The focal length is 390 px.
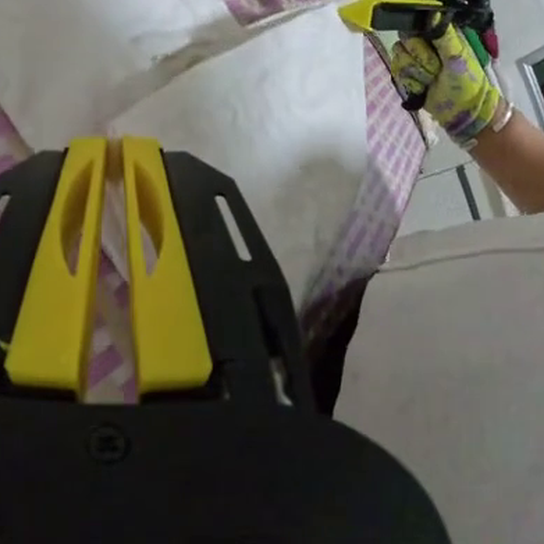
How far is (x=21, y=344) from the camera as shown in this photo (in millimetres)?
62

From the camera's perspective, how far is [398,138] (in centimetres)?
66.8

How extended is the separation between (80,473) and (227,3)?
0.457 metres

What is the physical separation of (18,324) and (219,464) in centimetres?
4.3

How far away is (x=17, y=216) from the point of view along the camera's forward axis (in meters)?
0.076

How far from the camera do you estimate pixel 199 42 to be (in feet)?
0.997

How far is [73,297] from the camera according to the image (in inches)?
2.77

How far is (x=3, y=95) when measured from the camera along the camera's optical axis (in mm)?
173

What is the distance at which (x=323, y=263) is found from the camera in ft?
1.311

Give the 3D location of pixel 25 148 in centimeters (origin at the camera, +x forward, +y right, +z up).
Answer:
(18.6, -14.1, 6.7)

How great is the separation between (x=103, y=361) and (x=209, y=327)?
0.169 meters

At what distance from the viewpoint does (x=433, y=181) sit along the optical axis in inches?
71.78

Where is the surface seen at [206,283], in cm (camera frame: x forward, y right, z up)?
(8.2, -1.3, -0.2)

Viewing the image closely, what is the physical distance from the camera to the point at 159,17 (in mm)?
272

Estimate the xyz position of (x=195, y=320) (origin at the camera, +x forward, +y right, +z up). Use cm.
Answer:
(7.7, -1.4, -1.0)

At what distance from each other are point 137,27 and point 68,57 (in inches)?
2.97
